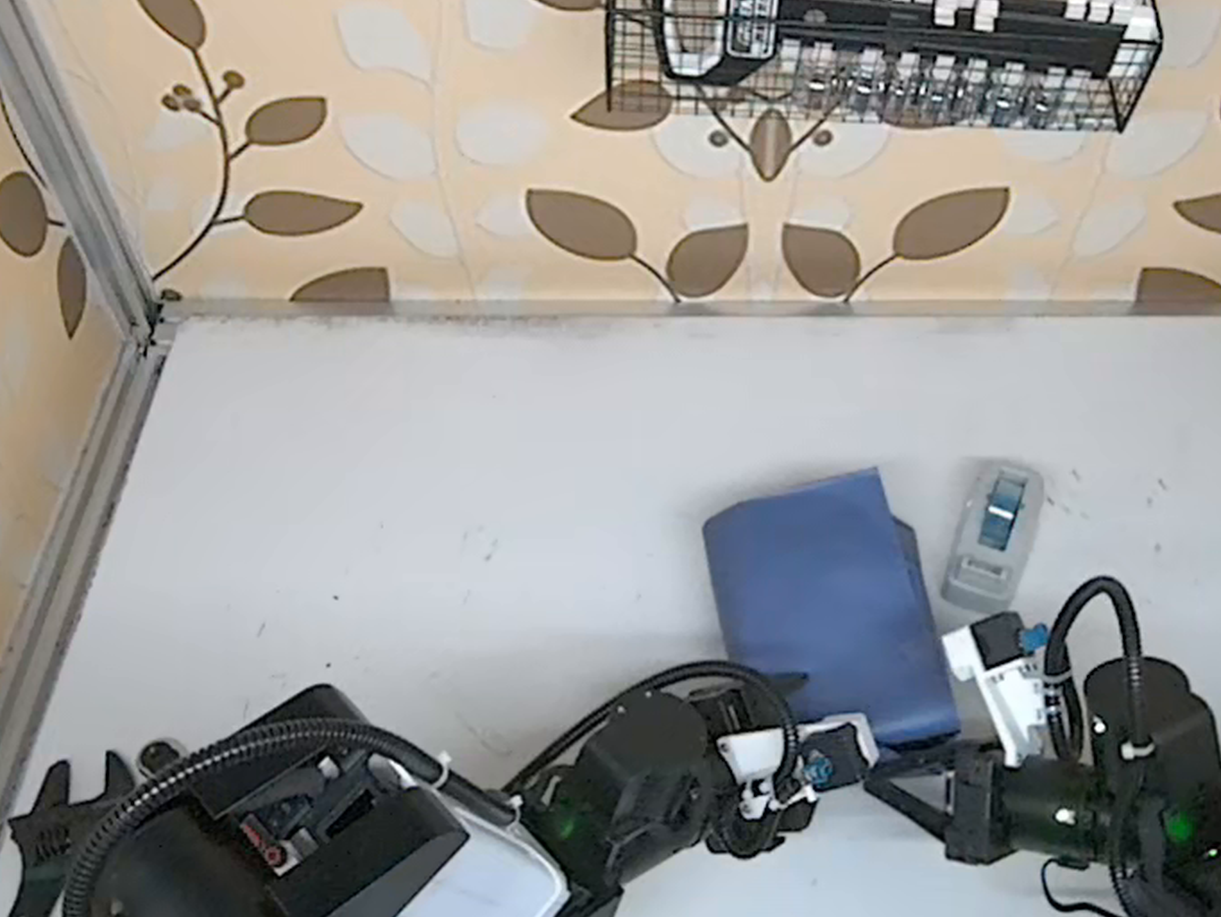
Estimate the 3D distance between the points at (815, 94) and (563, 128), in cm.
28.2
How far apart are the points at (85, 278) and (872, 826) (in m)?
0.86
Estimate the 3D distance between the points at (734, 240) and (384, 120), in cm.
32.6
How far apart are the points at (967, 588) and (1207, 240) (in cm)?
43.8
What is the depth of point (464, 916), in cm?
61.2
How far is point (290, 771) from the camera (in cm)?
52.2
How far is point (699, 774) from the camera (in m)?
0.72
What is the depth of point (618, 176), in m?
1.14
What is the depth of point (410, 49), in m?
1.05
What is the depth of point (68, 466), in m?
1.18
